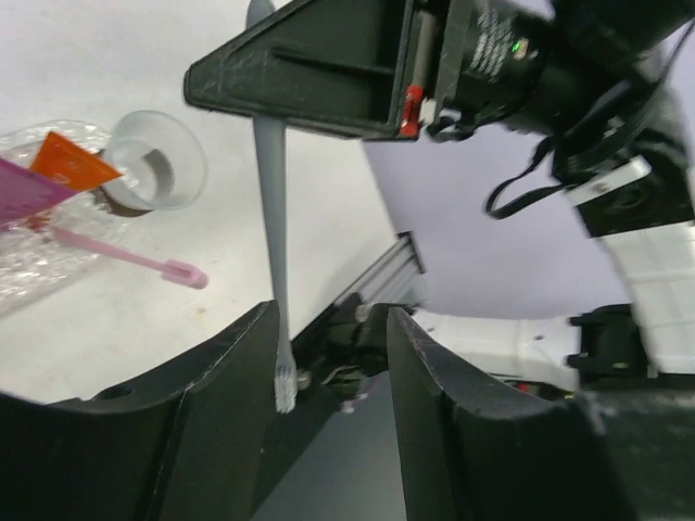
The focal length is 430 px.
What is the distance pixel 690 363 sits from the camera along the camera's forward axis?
337 mm

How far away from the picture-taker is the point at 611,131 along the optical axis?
21.7 centimetres

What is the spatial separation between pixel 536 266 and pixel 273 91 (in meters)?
0.694

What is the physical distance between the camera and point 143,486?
61mm

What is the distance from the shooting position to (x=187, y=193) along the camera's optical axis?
14.80 inches

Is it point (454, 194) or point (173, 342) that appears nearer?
point (173, 342)

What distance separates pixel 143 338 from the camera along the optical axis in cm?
43.2

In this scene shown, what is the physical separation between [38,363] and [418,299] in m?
0.635

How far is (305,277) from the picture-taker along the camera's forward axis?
0.616 meters

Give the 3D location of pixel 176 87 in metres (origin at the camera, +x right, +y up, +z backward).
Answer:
(-0.195, 0.205, -0.489)

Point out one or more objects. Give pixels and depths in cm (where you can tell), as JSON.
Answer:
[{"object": "pale pink toothbrush", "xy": [128, 255]}, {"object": "grey toothbrush", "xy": [273, 207], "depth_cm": 18.9}]

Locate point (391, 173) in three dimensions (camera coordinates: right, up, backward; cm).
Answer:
(8.7, 17.4, -80.8)

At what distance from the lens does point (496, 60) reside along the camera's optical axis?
194 millimetres

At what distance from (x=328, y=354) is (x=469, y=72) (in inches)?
18.79

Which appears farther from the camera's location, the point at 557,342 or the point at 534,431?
the point at 557,342

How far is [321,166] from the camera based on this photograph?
66.8 cm

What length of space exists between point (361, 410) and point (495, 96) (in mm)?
570

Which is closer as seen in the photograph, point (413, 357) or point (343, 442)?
point (413, 357)
